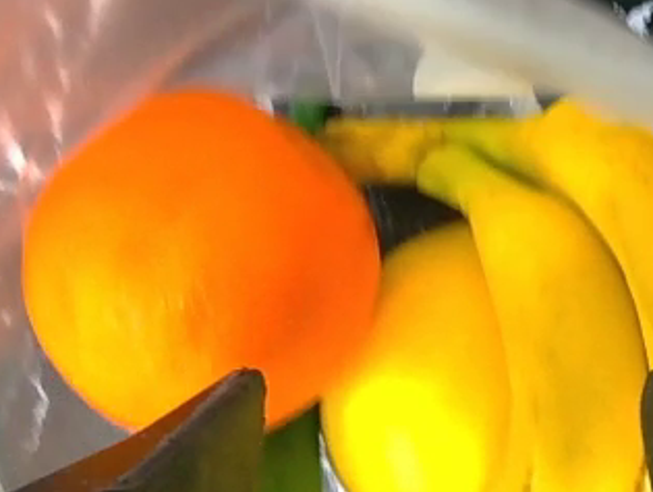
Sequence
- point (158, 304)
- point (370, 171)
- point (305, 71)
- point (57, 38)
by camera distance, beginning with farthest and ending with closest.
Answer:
point (57, 38), point (305, 71), point (370, 171), point (158, 304)

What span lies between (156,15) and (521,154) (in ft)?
0.463

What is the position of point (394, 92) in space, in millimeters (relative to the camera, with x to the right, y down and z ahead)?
(21, -47, 250)

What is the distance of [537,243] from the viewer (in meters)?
0.170

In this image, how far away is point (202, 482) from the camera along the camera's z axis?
11.8 cm

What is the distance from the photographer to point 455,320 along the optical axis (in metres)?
0.181

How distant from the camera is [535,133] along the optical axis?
184 mm

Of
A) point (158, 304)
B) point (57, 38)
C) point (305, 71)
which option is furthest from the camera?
point (57, 38)

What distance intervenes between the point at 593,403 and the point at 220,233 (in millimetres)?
84

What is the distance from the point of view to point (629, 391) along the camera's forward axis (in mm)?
164

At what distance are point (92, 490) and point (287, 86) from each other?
18.4 cm

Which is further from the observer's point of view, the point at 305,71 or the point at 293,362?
the point at 305,71

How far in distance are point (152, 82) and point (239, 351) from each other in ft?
0.450

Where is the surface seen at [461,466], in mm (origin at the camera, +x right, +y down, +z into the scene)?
(30, 49, 176)

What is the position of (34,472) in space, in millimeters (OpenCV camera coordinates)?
(-102, 80, 302)

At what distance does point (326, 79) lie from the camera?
25.7 cm

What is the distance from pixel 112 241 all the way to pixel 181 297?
0.056ft

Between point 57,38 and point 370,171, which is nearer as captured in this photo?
point 370,171

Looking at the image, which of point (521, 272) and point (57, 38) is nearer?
point (521, 272)

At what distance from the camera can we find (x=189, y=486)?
0.113 meters

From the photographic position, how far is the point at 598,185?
0.172m

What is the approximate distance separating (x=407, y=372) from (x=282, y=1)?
0.133m

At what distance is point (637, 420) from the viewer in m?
0.163
